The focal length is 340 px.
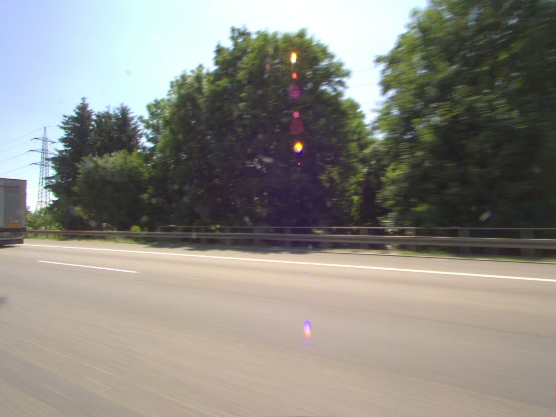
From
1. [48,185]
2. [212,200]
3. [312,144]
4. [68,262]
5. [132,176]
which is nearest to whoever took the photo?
[68,262]

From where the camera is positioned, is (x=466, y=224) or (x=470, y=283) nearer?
(x=470, y=283)

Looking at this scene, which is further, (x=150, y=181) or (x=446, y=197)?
(x=150, y=181)

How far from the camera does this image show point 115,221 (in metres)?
29.7

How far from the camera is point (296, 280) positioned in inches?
333

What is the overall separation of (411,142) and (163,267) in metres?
14.8

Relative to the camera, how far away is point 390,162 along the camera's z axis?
18.6 metres

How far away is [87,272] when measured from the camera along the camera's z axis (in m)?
10.4

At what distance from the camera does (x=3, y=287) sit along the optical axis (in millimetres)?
8344

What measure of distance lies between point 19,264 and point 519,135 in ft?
64.9

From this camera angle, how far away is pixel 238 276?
9346 millimetres

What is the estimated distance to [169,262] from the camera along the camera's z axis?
42.3 feet

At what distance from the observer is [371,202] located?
3112 centimetres

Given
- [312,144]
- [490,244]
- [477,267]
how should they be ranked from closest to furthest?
[477,267], [490,244], [312,144]

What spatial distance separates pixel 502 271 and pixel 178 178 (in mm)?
26106

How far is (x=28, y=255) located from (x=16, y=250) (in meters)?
3.67

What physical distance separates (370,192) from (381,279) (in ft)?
96.0

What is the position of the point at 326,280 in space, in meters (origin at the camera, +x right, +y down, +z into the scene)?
(1.22, 1.74, 8.47)

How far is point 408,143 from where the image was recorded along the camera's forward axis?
58.9ft

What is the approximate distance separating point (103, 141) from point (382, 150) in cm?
3432

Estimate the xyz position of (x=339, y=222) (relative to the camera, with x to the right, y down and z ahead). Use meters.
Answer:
(5.63, 1.19, 30.67)

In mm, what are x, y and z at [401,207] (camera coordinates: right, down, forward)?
(6575, -42, 17726)

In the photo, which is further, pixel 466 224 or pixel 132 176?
pixel 132 176
